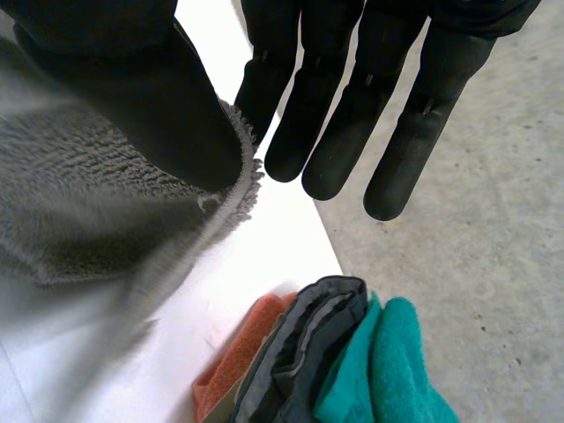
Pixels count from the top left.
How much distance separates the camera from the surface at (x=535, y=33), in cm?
Approx. 48.7 centimetres.

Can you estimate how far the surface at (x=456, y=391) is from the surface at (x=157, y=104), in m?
Approx. 0.773 metres.

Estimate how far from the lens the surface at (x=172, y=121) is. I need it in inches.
Approx. 2.8 inches.

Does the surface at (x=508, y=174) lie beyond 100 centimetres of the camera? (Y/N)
N.

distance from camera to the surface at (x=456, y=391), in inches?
Approx. 25.5 inches.

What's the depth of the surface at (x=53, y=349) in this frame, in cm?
Approx. 24.0 centimetres.

